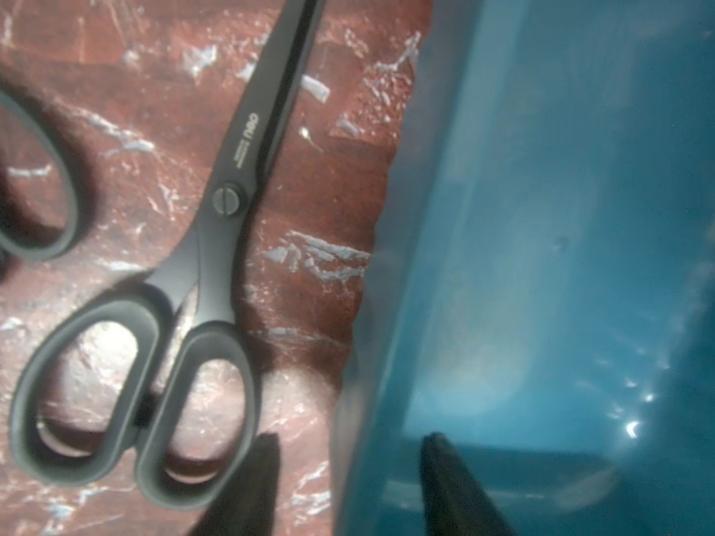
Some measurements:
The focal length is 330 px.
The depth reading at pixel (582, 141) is 12 cm.
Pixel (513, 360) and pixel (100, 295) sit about 15 cm from each other.
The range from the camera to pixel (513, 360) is 14 cm.
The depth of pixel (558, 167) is 12 cm.
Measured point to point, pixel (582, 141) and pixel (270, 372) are 14 cm apart.
